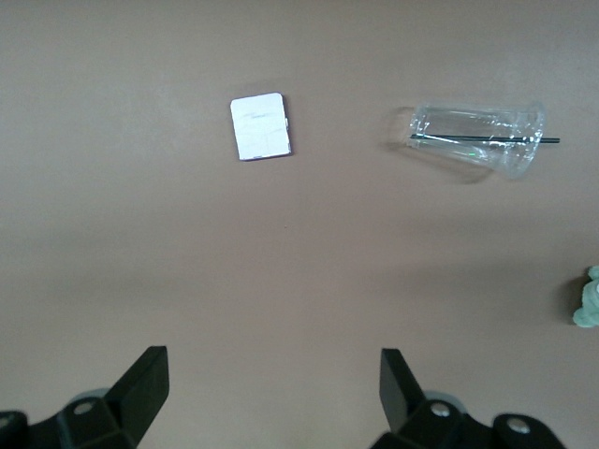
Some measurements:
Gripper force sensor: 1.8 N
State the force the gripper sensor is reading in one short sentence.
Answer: The gripper force sensor reads 1.8 N.
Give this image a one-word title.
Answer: Tabletop
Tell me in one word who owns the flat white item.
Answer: Unknown
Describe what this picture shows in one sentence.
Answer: A flat white item, a clear cup on its side with a dark stick in it, and a partly visible pale green object lie on a plain beige surface, with two black gripper fingers at the bottom edge.
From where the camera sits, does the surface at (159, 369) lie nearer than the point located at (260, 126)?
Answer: yes
